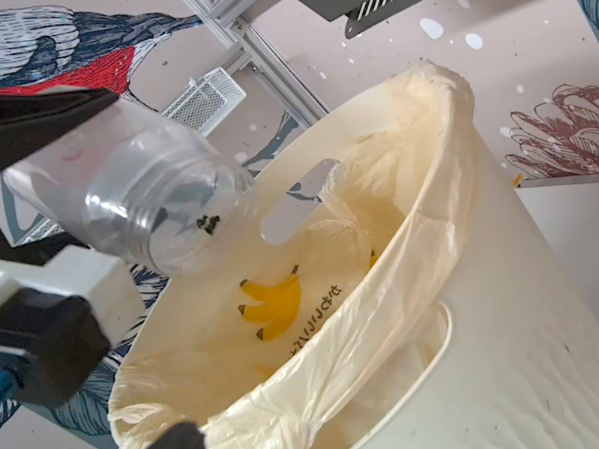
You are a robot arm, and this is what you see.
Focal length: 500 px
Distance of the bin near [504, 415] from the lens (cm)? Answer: 25.7 centimeters
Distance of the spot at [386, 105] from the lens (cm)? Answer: 38.1 centimeters
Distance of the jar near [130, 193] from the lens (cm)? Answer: 27.5 centimeters
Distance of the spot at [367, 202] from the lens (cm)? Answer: 44.9 centimeters
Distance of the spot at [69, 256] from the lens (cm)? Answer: 23.9 centimeters
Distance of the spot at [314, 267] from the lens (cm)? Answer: 47.6 centimeters
